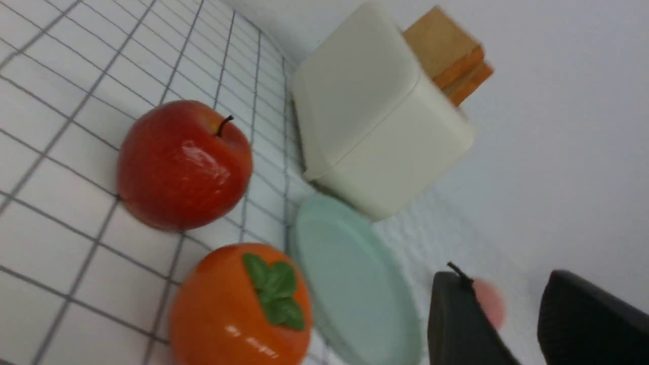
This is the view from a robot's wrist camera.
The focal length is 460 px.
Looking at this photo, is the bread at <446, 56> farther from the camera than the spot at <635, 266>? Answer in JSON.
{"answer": false}
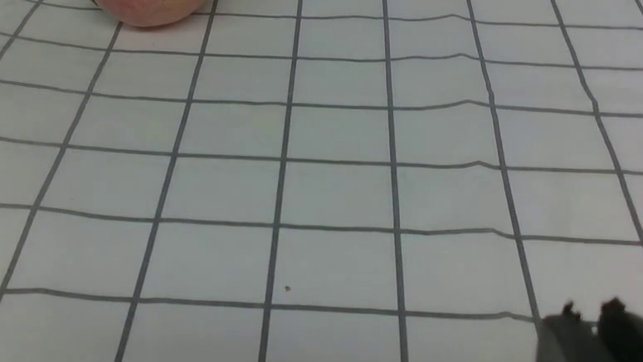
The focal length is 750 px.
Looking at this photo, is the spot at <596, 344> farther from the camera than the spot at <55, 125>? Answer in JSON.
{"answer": false}
